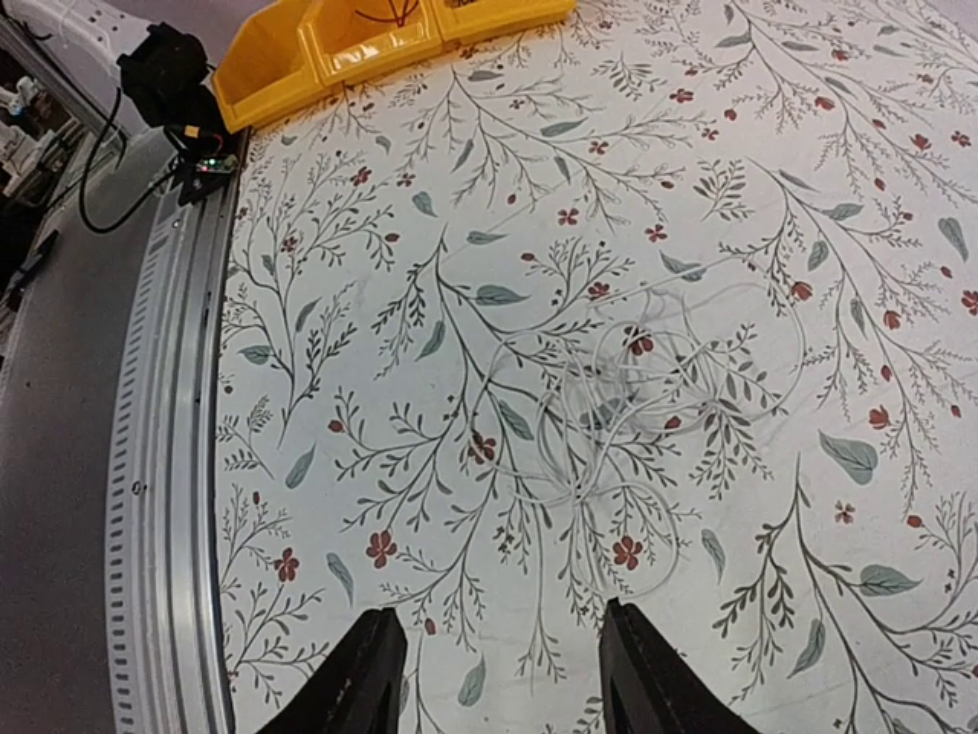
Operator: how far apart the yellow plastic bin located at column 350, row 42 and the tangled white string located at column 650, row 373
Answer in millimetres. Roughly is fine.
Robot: 463 mm
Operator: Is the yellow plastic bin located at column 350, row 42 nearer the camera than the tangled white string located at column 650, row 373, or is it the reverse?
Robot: The tangled white string
